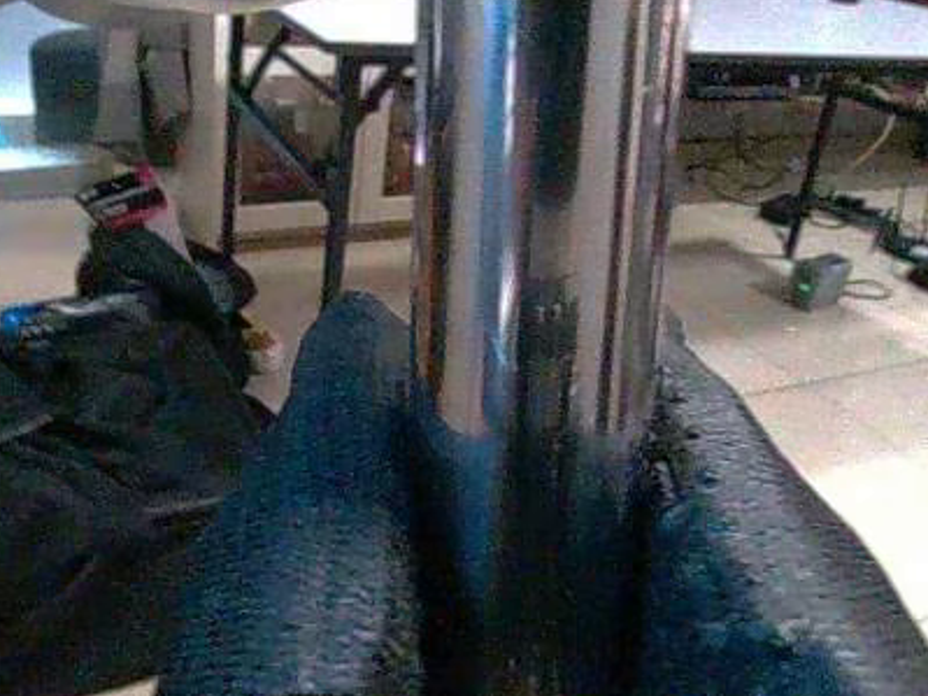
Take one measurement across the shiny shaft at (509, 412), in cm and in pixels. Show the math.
Physical span ≈ 1.6 cm
Edge pixels: (423, 409), (646, 417)
Apparent span = sqrt((646 - 423)^2 + (417 - 409)^2) = 223 px
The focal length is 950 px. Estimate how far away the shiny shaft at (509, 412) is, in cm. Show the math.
Distance = focal length * physical span / apparent span = 950 * 1.6 / 223 = 6.8 cm
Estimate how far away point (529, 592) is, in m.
0.067
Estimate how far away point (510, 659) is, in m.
0.068
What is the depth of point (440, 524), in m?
0.068
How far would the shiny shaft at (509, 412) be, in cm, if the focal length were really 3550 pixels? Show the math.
Distance = focal length * physical span / apparent span = 3550 * 1.6 / 223 = 25.5 cm
